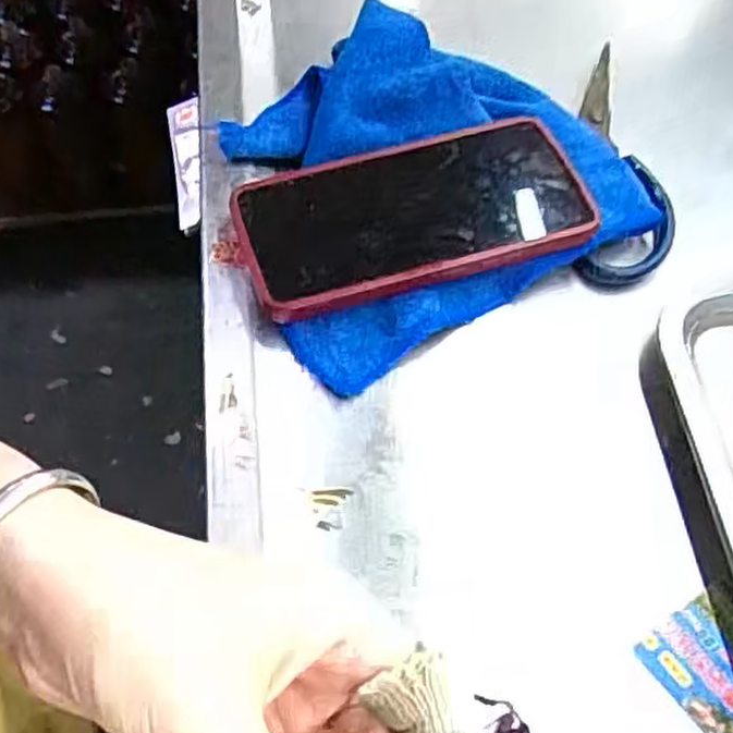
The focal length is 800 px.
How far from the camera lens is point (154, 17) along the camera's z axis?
114.1 centimetres

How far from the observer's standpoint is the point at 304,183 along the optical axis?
40.4 centimetres

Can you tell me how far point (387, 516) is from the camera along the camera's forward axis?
0.33 meters

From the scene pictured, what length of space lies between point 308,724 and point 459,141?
0.30m

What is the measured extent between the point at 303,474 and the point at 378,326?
0.08 metres

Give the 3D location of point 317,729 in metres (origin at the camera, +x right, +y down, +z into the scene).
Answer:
(-0.014, 0.106, 0.228)

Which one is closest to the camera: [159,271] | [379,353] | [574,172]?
[379,353]

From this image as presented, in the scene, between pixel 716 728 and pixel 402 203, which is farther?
pixel 402 203

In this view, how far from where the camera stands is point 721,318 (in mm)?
390

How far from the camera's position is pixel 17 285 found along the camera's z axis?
120.5 centimetres

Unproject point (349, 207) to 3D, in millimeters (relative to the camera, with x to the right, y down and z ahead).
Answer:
(-9, -77, 394)

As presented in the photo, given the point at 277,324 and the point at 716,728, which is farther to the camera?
the point at 277,324

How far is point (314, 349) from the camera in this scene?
1.212ft

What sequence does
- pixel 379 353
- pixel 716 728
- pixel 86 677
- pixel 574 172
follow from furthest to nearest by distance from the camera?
pixel 574 172
pixel 379 353
pixel 716 728
pixel 86 677

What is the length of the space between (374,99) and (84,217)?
34.34 inches

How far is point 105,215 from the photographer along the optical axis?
1185mm

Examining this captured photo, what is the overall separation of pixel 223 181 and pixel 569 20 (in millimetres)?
985

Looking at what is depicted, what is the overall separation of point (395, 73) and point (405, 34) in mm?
33

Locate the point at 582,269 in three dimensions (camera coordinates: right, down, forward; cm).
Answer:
(10.7, -4.8, 41.0)

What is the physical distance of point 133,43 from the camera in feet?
3.61

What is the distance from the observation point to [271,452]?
343 millimetres

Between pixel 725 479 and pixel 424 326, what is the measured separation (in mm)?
145
